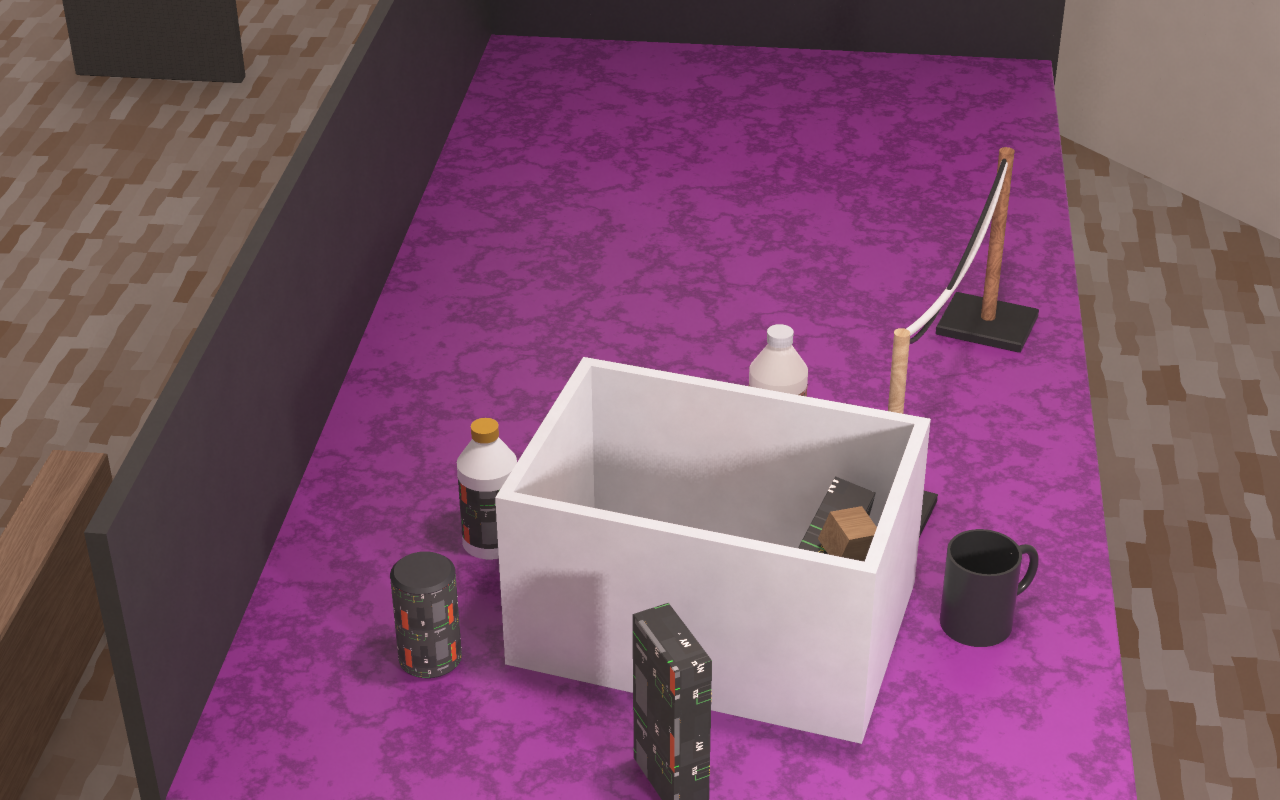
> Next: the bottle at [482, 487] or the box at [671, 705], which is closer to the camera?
the box
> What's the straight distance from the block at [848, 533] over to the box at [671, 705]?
roughly 1 foot
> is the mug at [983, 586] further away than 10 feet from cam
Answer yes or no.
no
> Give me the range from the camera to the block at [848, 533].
roughly 6 feet
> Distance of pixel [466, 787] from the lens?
roughly 6 feet
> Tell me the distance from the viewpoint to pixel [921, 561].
roughly 7 feet
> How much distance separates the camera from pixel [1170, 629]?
roughly 11 feet
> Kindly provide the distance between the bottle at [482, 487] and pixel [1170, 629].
roughly 5 feet
